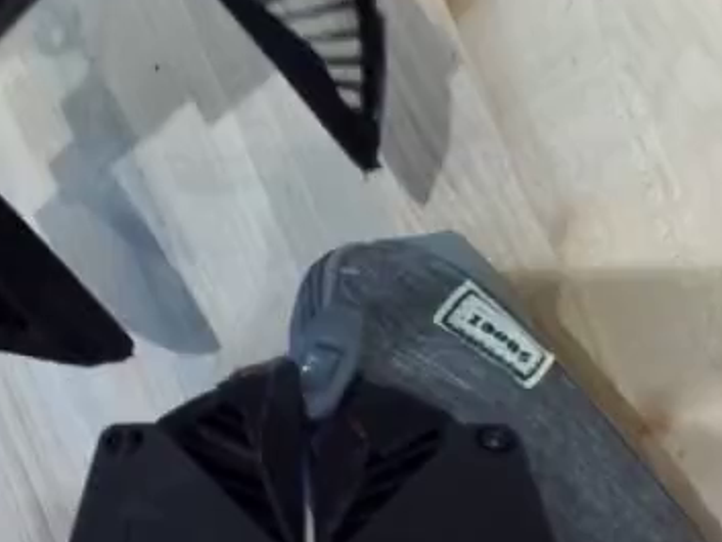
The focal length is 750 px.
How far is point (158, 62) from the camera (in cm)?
30.8
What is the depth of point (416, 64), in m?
0.278
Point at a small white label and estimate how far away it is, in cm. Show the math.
Position in the image: (493, 338)
Endpoints: (448, 298), (546, 371)
Size in the image = √((546 − 448)² + (371 − 298)²) = 122 px
Real size ≈ 3.5 cm
Depth = focal length × real size / size in the image = 750 × 3.5 / 122 = 21.5 cm
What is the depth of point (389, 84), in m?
0.281
